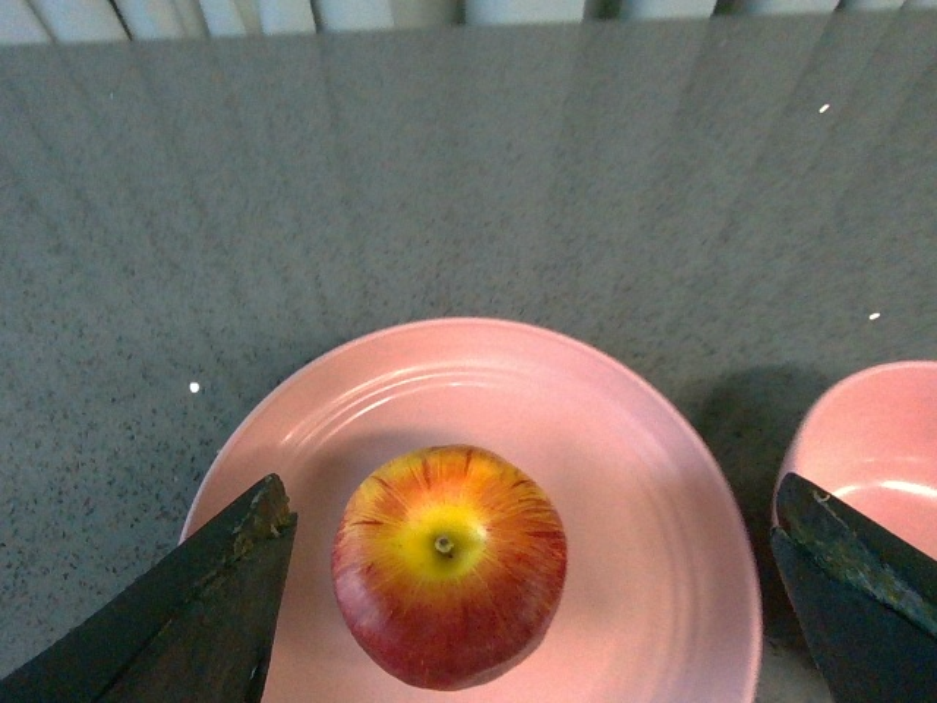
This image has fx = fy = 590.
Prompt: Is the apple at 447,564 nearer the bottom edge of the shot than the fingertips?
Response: Yes.

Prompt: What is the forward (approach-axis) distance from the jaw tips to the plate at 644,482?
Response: Approximately 10.1 cm.

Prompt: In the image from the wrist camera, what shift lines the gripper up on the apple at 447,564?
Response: Left by 1.5 cm; down by 5.9 cm.

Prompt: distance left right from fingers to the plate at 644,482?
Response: Right by 6.2 cm.

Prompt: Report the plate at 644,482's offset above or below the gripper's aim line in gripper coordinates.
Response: Down by 9.0 cm.

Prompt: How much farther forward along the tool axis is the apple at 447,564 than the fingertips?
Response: Approximately 3.3 cm.

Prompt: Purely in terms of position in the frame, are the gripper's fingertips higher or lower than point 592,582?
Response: Higher.

